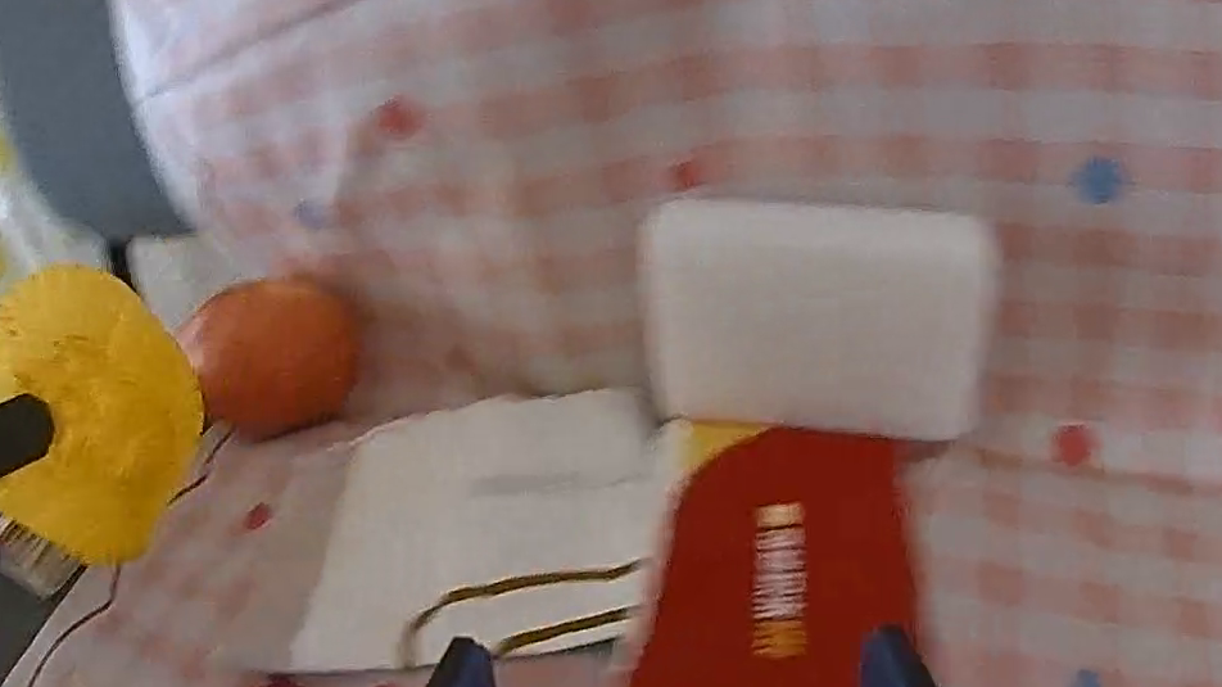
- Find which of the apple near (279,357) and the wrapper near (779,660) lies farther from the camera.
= apple
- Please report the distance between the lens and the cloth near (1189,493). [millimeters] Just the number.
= 227
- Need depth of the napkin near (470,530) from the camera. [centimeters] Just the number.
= 24.7
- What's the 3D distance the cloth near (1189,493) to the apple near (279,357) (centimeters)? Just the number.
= 35.0
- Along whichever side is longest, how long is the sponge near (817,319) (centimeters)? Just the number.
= 10.7
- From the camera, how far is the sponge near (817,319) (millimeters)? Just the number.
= 230
